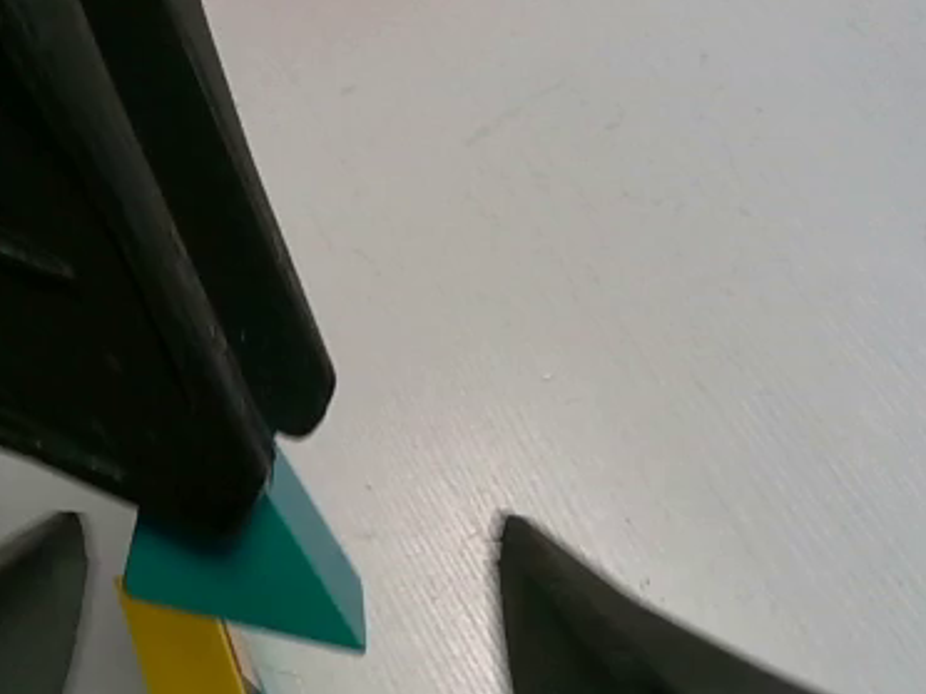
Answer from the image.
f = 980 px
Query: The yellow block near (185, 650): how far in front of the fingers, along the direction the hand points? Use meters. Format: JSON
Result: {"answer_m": 0.040}
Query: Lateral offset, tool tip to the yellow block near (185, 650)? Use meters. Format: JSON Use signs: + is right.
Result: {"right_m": -0.034}
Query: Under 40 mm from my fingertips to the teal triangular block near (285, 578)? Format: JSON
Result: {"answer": true}
